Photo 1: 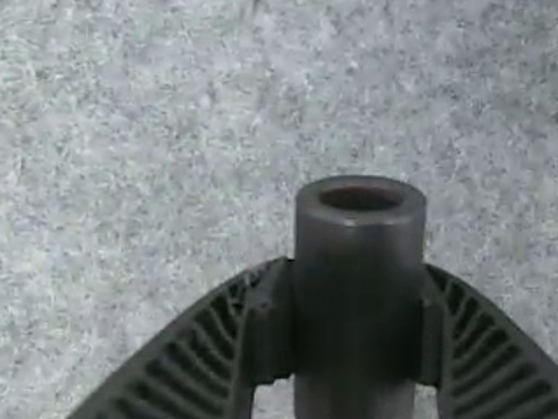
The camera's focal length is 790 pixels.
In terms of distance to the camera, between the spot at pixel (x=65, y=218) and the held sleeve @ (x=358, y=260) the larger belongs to the spot at pixel (x=65, y=218).
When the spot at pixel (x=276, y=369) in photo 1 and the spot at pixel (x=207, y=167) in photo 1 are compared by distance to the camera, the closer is the spot at pixel (x=276, y=369) in photo 1.
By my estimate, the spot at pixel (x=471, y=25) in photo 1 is 25.5 cm from the camera.
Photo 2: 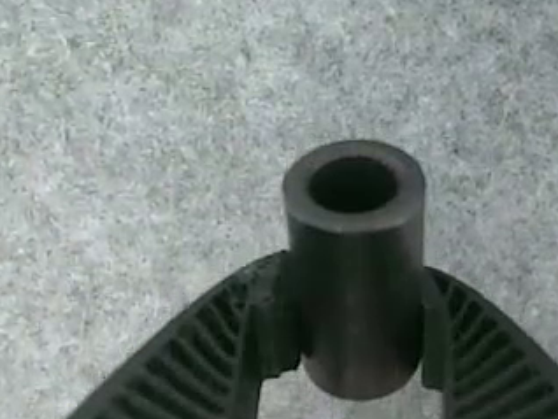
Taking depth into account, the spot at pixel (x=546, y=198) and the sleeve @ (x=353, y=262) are 15.1 cm apart.
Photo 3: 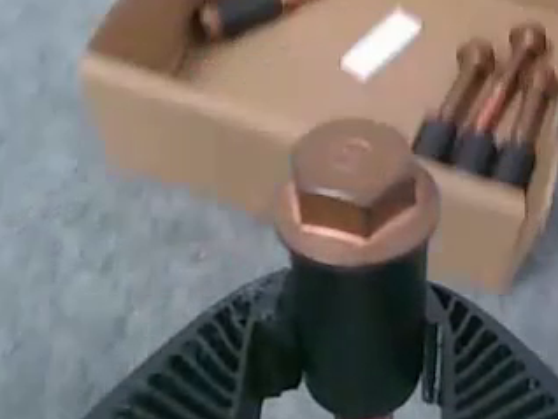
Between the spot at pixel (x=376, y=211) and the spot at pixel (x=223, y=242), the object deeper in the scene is the spot at pixel (x=223, y=242).
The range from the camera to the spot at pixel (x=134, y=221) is 36.0 cm.
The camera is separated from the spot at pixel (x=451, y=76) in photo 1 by 25.5 cm.
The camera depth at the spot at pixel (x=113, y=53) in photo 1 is 26.5 cm.
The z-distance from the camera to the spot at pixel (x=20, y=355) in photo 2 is 28.0 cm.
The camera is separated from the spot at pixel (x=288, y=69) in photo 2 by 24.9 cm.
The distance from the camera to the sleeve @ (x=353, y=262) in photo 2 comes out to 11.3 cm.
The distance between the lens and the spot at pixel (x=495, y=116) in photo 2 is 24.1 cm.
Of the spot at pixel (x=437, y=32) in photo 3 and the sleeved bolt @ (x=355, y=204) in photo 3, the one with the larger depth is the spot at pixel (x=437, y=32) in photo 3.
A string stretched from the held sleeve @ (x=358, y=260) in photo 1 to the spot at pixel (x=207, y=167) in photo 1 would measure 14.9 cm.
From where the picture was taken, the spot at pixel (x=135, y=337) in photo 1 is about 26.6 cm away.
